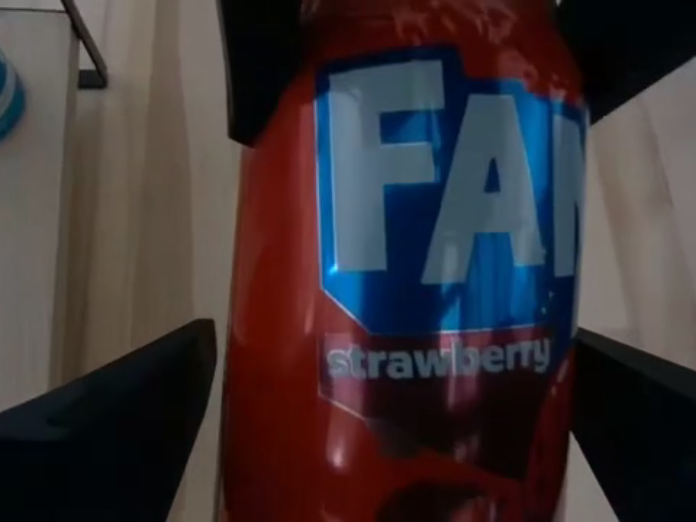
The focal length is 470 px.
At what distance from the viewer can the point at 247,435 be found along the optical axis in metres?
0.07

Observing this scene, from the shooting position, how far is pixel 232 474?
0.07m

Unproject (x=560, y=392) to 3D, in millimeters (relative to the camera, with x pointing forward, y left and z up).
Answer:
(70, -32, -20)

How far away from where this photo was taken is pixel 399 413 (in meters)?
0.06

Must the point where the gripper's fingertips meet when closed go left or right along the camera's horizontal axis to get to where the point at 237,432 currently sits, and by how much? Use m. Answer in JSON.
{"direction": "left", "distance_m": 0.028}

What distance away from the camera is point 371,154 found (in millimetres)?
65

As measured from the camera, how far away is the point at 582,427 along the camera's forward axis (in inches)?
3.77

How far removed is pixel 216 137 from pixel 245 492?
0.23 m

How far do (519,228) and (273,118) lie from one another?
0.131ft

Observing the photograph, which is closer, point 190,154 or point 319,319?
point 319,319

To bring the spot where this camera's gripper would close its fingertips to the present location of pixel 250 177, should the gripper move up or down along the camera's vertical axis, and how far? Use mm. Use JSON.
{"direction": "up", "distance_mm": 33}

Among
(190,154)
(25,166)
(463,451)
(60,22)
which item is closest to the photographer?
(463,451)

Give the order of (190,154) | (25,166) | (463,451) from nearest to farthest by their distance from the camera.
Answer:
(463,451)
(25,166)
(190,154)

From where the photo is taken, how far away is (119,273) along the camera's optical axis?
23.2 cm

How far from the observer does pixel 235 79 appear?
68 mm

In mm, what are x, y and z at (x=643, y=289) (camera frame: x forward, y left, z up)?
(279, -178, -17)

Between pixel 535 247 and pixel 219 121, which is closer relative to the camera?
pixel 535 247

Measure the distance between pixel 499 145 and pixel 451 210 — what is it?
0.01 meters

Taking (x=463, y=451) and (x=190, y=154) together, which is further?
(x=190, y=154)

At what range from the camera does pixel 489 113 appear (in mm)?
65

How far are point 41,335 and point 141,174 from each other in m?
0.10

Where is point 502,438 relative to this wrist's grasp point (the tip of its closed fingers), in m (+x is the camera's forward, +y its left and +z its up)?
(-0.045, -0.011, -0.004)

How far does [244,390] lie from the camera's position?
0.07 m

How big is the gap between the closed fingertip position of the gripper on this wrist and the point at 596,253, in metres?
0.22

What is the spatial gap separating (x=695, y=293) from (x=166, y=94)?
337mm

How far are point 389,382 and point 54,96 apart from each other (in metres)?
0.21

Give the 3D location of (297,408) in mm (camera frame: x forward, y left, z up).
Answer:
(66, 7, -21)
